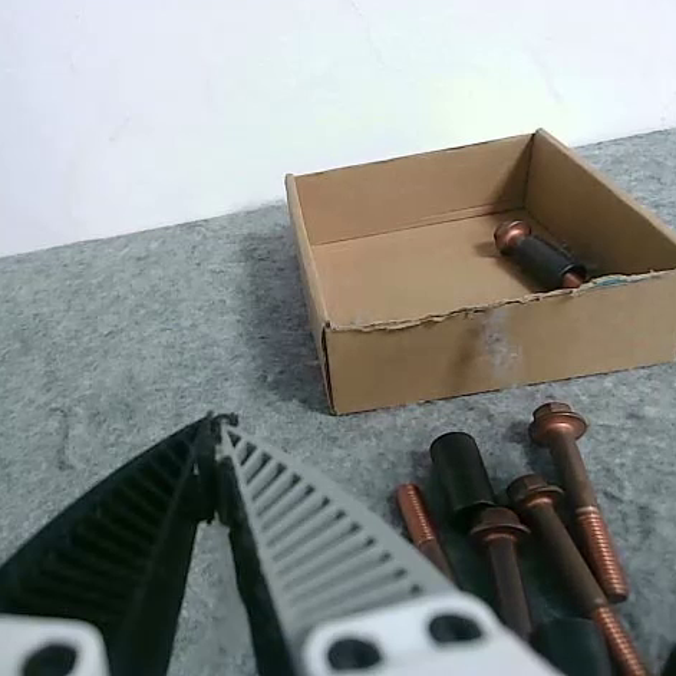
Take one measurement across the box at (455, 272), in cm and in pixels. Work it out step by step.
Actual size ≈ 15.3 cm
Edge pixels: (308, 300), (673, 233)
Apparent size = √((673 − 308)² + (300 − 233)²) = 371 px
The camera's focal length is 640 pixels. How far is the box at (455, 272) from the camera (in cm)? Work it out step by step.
Depth = focal length × actual size / apparent size = 640 × 15.3 / 371 = 26.4 cm
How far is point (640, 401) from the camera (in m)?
0.27
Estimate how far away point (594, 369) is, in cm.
28.0
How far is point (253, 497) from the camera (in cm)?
10.1
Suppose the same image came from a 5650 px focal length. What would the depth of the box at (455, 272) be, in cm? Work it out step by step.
Depth = focal length × actual size / apparent size = 5650 × 15.3 / 371 = 233.0 cm
